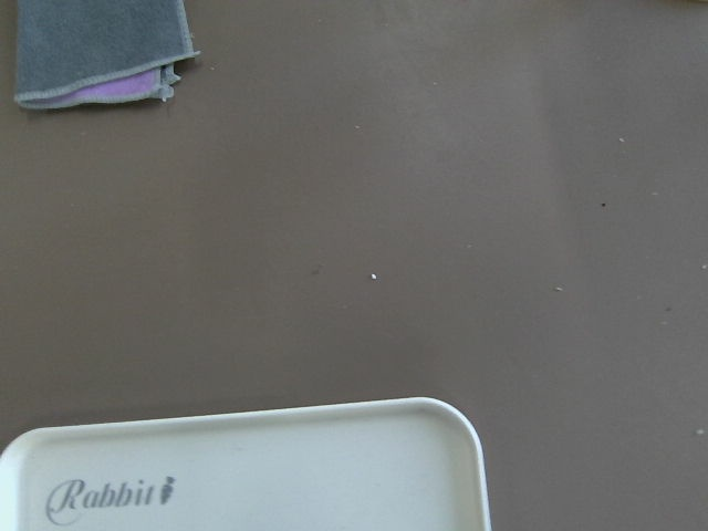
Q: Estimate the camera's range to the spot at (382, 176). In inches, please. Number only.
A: 13.4
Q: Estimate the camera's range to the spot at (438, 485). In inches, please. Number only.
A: 12.0
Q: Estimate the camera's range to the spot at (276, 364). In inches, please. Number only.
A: 12.9
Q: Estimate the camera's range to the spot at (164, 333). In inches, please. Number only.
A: 13.4
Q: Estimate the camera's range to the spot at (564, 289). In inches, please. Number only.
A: 12.4
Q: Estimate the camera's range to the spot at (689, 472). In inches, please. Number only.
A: 11.5
